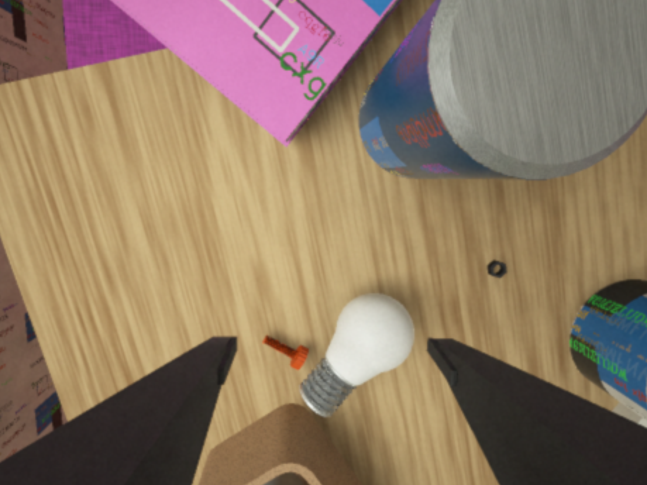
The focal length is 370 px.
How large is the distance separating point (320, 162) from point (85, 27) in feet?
0.480

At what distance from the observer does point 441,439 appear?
25.6 cm

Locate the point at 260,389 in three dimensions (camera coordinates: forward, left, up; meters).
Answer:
(0.240, 0.041, -0.095)

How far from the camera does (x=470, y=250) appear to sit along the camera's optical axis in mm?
234

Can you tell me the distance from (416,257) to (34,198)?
228 mm

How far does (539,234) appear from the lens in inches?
9.28

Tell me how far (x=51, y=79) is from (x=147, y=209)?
8.5 cm

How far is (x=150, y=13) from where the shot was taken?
0.167 m

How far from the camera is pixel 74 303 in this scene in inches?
8.76

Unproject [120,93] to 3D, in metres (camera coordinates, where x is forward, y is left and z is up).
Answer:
(0.205, 0.113, 0.082)

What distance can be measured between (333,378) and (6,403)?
0.691 metres

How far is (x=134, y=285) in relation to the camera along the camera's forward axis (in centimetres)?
22.3

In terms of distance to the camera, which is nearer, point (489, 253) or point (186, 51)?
point (186, 51)

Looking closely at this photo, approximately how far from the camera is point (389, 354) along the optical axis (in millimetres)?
195

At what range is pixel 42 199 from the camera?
0.692ft
